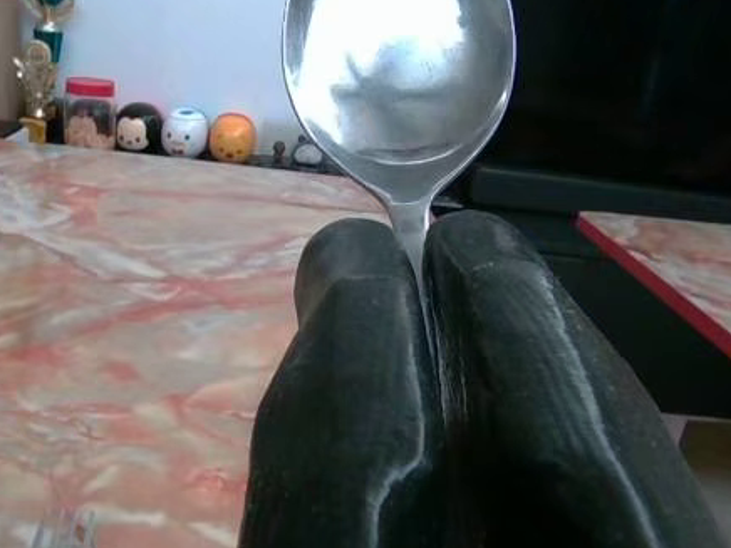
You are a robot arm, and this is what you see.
Given 20 centimeters, is the spot at pixel (129, 403) nearer the camera than that? (Y/N)
Answer:
N
What's the depth of the spoon at (399, 32) in this frame in cm? Use a full sentence.
Answer:
Relative to the camera, the spoon at (399, 32) sits at a depth of 11.3 centimeters.
Depth of the spot at pixel (502, 330) from the viewer in cm? Use a full sentence.
Answer:
The distance from the camera to the spot at pixel (502, 330) is 6.7 centimeters.
Guess how far the spot at pixel (0, 341) is from the lens. I need it in cm. Use a full sentence.
Answer:
Measured from the camera, the spot at pixel (0, 341) is 39.6 centimeters away.
Distance between the spot at pixel (272, 317) and the spoon at (399, 32) please
I need it in cm. Use a full sentence.
Answer:
A straight line from the spot at pixel (272, 317) to the spoon at (399, 32) would be 38.5 centimeters long.
Distance from camera to the spot at pixel (716, 277): does it exceed 38 centimeters? (Y/N)
Answer:
Y
30 centimeters — is the spot at pixel (72, 274) closer than that to the camera? (Y/N)
Answer:
N
